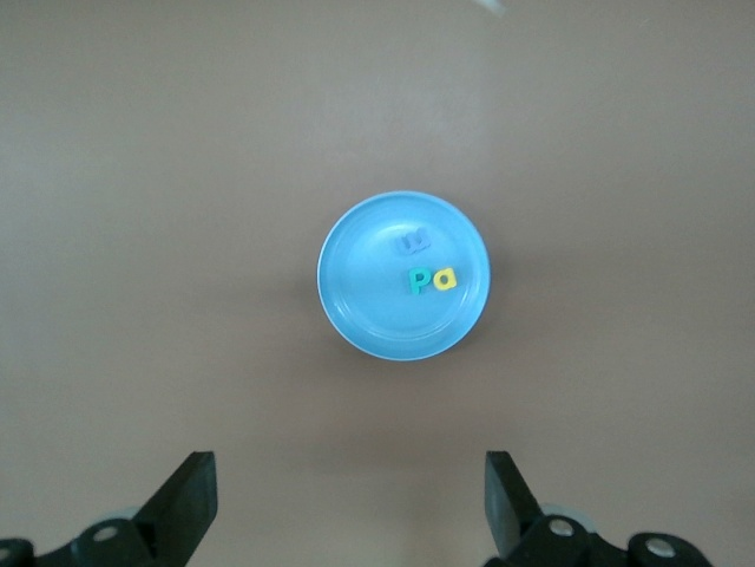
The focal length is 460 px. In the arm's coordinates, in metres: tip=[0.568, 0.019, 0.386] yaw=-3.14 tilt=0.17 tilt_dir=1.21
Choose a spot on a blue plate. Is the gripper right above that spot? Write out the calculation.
Blue plate: at (405, 266)
Going straight down, the gripper lands at: (392, 259)
Gap right in the image ≈ 0.015 m
Gap up in the image ≈ -0.008 m
Image right, in the arm's axes = (cos(yaw), sin(yaw)) = (cos(-3.14), sin(-3.14)) = (-1.000, -0.002)
Image up, in the arm's axes = (-sin(yaw), cos(yaw)) = (0.002, -1.000)
Move = gap right × image right + gap up × image up = 0.015 × (-1.000, -0.002) + (-0.008) × (0.002, -1.000) = (-0.015, 0.008) m
Target = tip + move = (0.568, 0.019) + (-0.015, 0.008) = (0.553, 0.027) m
Distance to move = √((-0.015)² + 0.008²) = 0.017 m
Lined up (within 0.02 m)? 0.017 < 0.02, so yes
